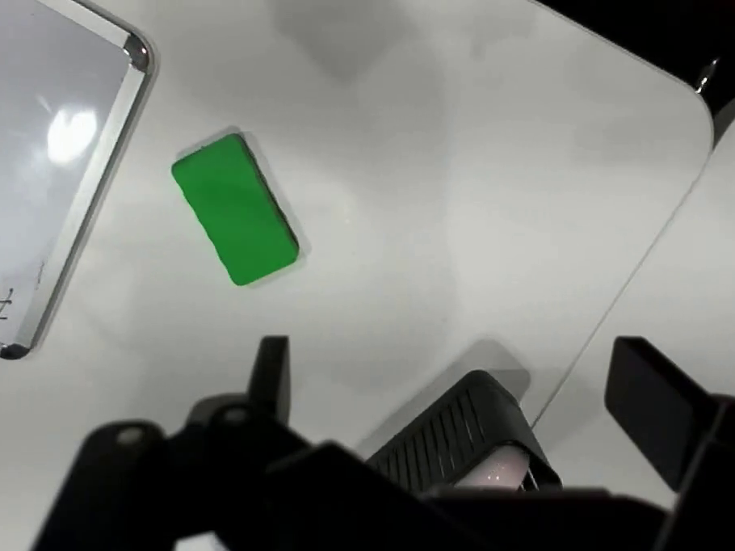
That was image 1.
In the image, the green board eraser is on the left.
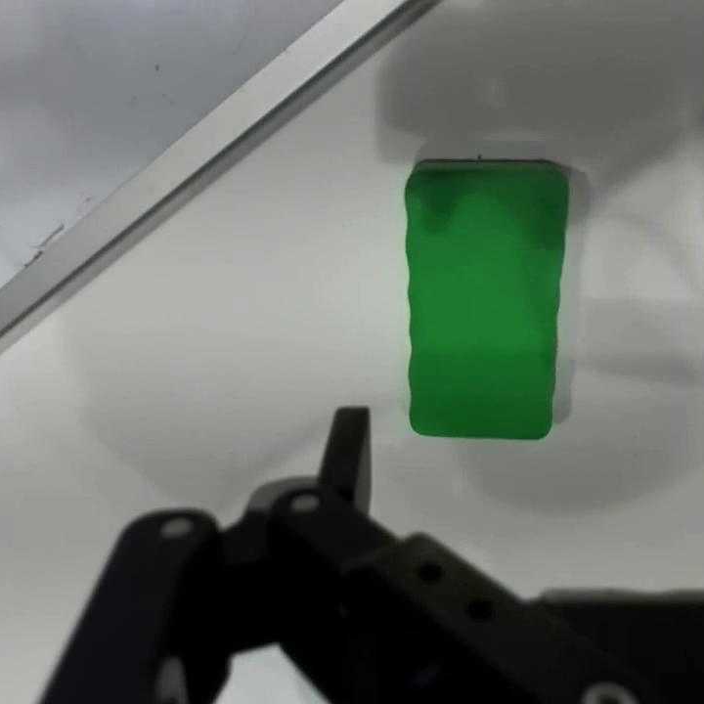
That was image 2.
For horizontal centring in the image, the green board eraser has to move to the left.
